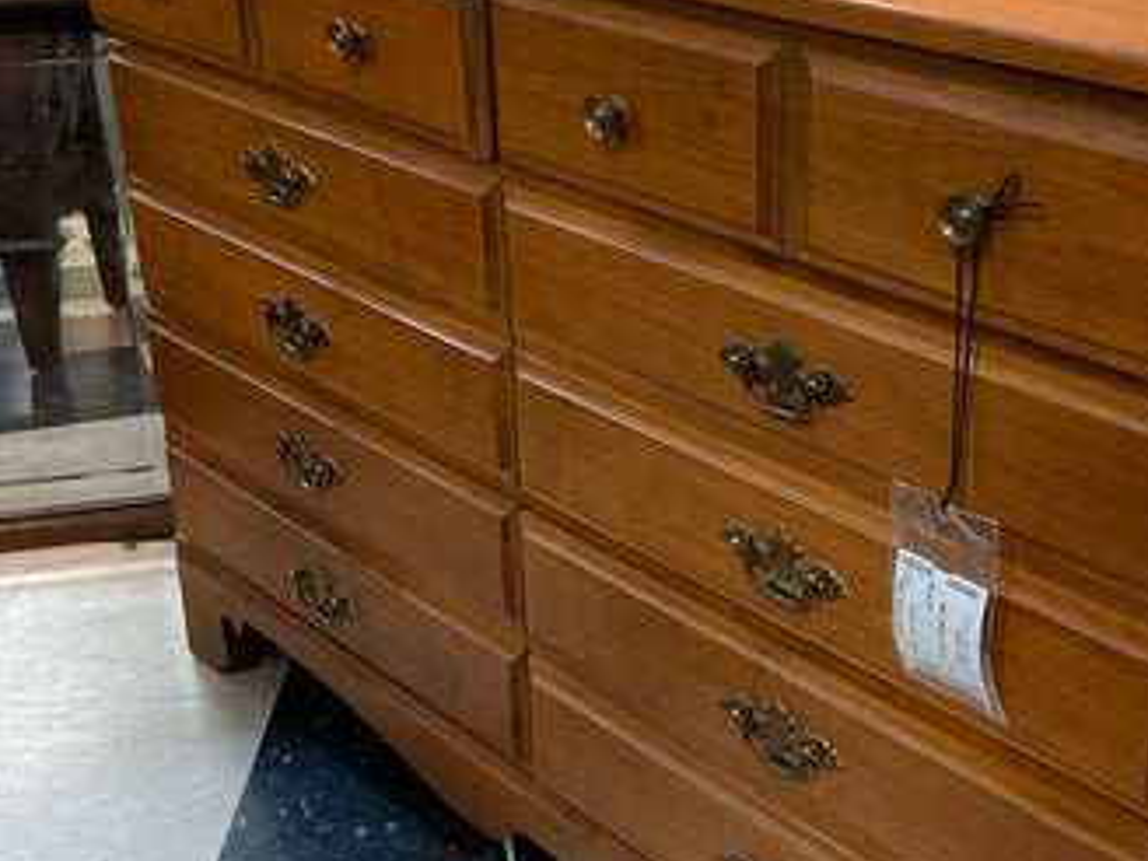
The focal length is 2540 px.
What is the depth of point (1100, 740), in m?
1.455
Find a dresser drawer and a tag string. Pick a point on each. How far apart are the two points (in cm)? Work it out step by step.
Dresser drawer: pixel (873, 390), depth: about 149.9 cm
Tag string: pixel (967, 316), depth: about 142.4 cm
Offset across the image: about 6.5 cm
Depth offset = 149.9 - 142.4 = 7.5 cm
Straight-line distance = sqrt(offset across the image^2 + depth offset^2) = sqrt(6.5^2 + 7.5^2) = 9.9 cm
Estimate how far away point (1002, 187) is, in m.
1.377
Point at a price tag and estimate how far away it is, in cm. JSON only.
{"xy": [943, 628], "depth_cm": 149.5}
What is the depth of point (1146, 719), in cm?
142.6
